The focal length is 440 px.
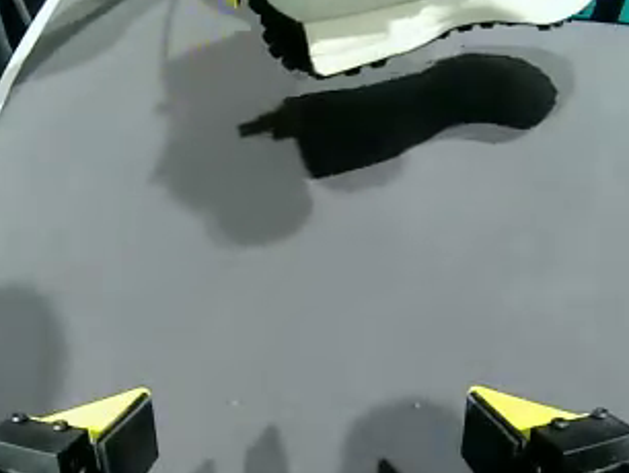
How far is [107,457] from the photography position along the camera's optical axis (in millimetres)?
74

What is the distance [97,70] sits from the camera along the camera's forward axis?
1.332 feet

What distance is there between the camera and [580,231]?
27.3cm

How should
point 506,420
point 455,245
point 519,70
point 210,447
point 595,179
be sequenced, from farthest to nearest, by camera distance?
point 519,70 → point 595,179 → point 455,245 → point 210,447 → point 506,420

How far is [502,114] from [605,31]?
0.963ft

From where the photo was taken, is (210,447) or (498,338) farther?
(498,338)

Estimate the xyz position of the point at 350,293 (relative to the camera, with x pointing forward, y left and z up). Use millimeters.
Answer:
(257, -21, -33)

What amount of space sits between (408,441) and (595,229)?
0.204 meters

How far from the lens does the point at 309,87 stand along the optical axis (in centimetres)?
36.3

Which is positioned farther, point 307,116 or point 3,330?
point 307,116

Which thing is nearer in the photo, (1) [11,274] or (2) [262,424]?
(2) [262,424]

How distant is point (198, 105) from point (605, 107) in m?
0.388

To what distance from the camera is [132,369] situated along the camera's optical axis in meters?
0.234

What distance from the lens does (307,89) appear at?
36.2 cm

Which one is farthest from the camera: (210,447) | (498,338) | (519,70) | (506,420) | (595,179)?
(519,70)

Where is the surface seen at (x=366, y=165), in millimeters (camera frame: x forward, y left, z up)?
(311, -38, 51)

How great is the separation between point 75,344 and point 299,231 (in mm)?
165

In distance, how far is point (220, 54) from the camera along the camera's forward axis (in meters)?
0.399

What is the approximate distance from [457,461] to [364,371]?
7.3 cm

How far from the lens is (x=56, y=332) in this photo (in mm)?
248

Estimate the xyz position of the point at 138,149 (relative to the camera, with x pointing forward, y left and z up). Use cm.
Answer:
(33.2, 14.4, 7.2)

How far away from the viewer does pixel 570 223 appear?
10.90 inches

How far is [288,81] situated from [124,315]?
0.790 ft
